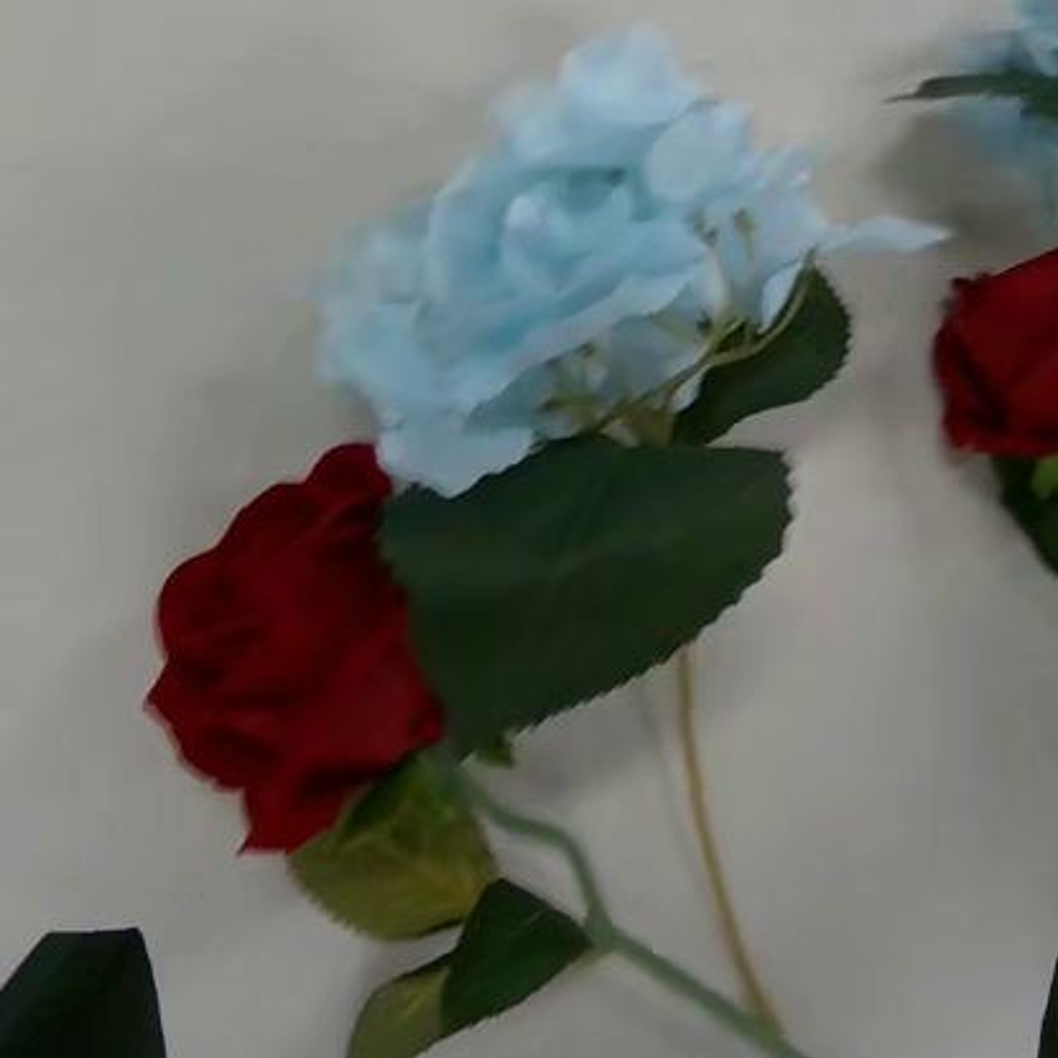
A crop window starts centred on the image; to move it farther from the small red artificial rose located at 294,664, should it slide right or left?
right
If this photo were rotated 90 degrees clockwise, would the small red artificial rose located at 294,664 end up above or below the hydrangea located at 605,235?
above
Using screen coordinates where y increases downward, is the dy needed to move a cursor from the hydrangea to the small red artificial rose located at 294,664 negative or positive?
positive
